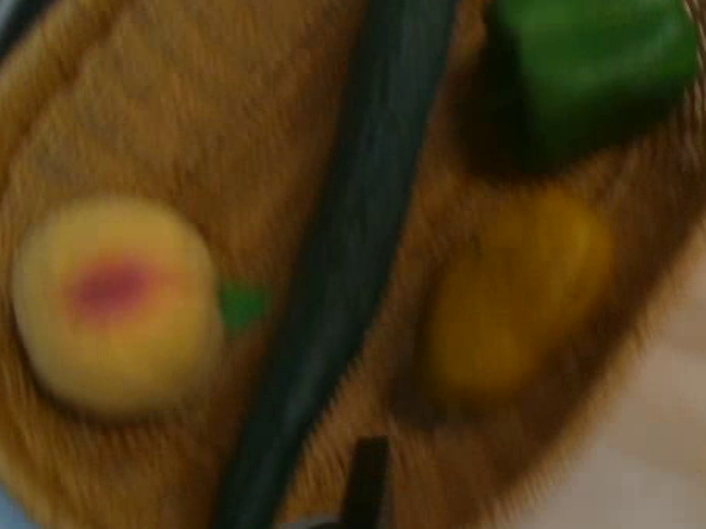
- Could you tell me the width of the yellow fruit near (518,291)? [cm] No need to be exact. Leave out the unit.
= 5
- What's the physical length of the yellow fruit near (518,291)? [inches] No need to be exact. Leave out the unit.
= 4
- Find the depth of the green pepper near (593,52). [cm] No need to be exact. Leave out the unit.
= 37
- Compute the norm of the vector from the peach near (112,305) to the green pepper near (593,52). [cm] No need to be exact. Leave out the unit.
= 21
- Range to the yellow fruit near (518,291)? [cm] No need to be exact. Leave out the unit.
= 34
